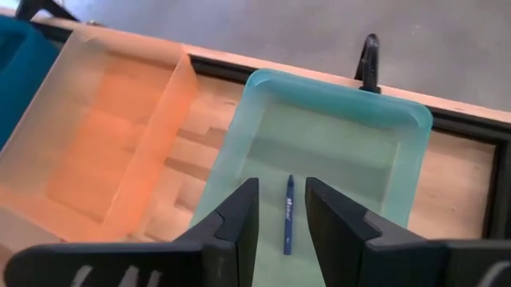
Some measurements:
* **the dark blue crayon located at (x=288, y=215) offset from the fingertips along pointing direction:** 6.0 inches
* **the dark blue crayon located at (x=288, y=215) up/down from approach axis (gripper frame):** 4.9 inches down
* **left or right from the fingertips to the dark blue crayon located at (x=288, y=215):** right
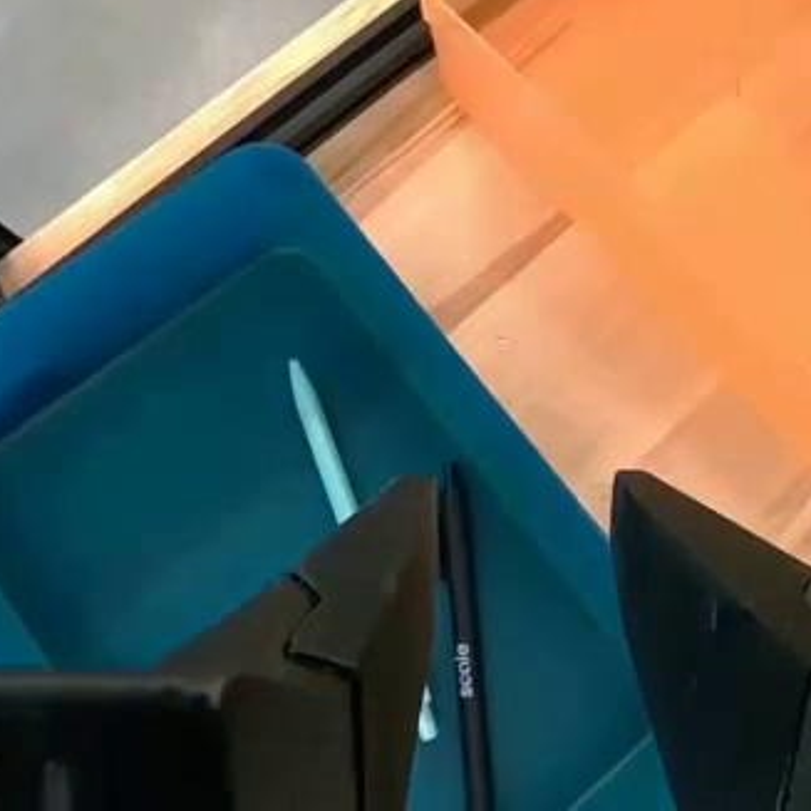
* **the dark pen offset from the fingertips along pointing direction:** 5.7 inches
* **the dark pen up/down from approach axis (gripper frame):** 5.3 inches down
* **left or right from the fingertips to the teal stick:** left
